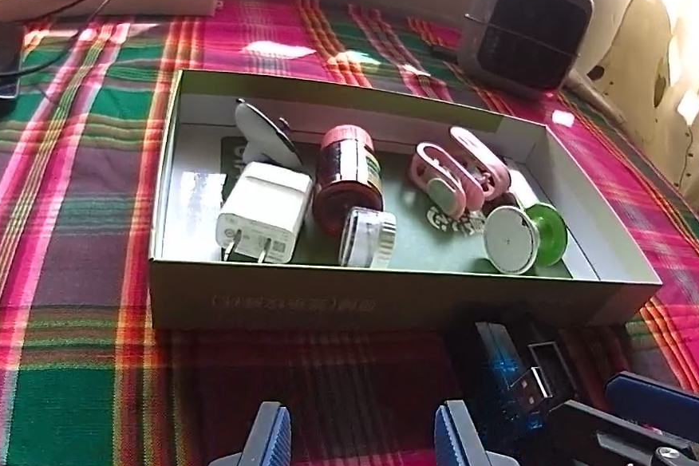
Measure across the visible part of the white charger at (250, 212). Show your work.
Physical size ~ 3.3 cm
Endpoints: (222, 204), (300, 228)
Apparent size = sqrt((300 - 222)**2 + (228 - 204)**2) = 82 px
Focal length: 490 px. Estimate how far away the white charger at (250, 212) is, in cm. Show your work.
Distance = focal length * physical size / apparent size = 490 * 3.3 / 82 = 19.7 cm
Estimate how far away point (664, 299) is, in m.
0.28
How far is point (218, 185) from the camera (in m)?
0.23
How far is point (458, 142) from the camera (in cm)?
27.6
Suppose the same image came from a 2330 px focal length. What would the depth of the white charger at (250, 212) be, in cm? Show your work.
Distance = focal length * physical size / apparent size = 2330 * 3.3 / 82 = 93.8 cm
